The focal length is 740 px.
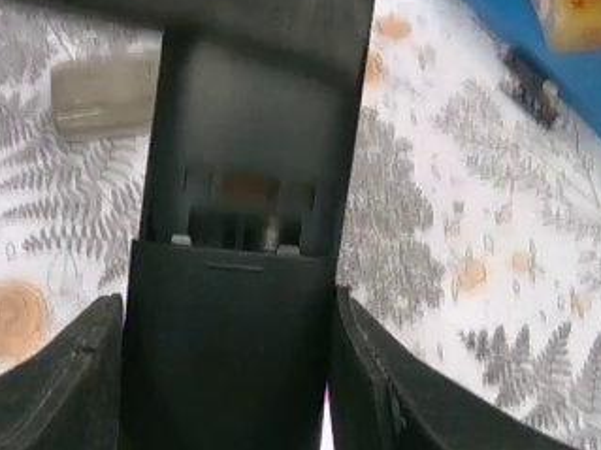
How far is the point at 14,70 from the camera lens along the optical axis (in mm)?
415

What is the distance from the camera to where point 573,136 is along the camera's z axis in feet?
1.374

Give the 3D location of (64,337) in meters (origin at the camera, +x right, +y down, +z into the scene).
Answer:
(-0.038, 0.018, 0.115)

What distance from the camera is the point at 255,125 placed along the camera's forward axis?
0.443 feet

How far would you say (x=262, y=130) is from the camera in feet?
0.444

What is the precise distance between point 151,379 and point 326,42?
6.8 cm

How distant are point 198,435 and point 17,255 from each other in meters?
0.255

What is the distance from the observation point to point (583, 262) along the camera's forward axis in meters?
0.379

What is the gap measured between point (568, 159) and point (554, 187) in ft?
0.069

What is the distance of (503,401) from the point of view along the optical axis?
1.118 feet

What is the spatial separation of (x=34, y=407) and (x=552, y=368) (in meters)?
0.306

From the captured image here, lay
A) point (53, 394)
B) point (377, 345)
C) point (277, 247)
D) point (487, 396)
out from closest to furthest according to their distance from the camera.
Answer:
1. point (53, 394)
2. point (377, 345)
3. point (277, 247)
4. point (487, 396)

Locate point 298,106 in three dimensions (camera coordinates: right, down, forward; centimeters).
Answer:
(-0.1, -2.2, 13.5)

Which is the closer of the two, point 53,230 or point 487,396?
point 487,396

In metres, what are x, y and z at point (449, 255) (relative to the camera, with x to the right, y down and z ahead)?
(0.073, 0.015, 0.376)

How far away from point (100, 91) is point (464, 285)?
0.211 metres

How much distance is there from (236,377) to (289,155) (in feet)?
0.136

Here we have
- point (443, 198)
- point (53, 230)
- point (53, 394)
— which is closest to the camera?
point (53, 394)

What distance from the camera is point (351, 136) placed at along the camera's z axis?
13.9cm

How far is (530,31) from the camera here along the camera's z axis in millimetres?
439

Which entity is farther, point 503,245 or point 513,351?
point 503,245

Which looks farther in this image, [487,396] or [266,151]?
[487,396]

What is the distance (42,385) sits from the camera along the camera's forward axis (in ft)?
0.309
